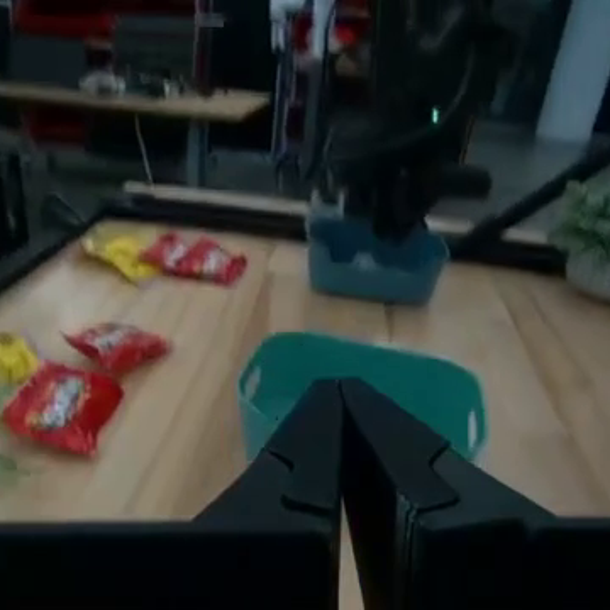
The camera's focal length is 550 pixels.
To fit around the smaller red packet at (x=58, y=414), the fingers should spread 6.5 cm.
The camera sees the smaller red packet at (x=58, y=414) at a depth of 36.7 cm.
